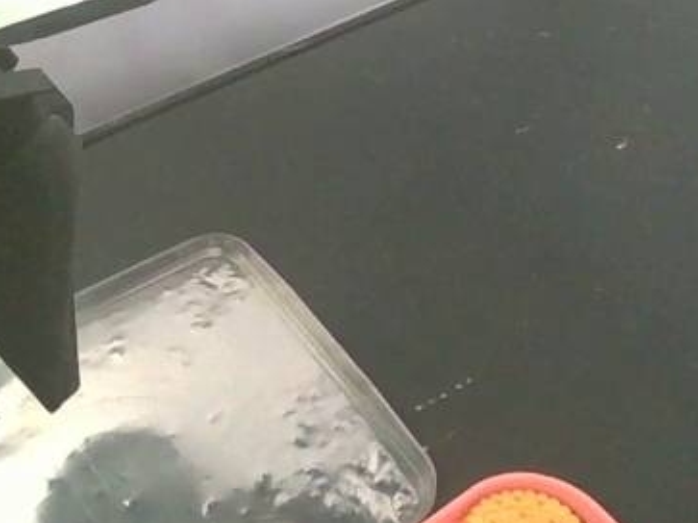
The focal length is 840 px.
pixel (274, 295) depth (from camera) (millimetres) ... 398
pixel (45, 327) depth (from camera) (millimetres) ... 247
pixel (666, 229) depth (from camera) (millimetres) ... 427
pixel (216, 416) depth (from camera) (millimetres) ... 355
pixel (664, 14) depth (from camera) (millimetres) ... 559
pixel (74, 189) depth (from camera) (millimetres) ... 237
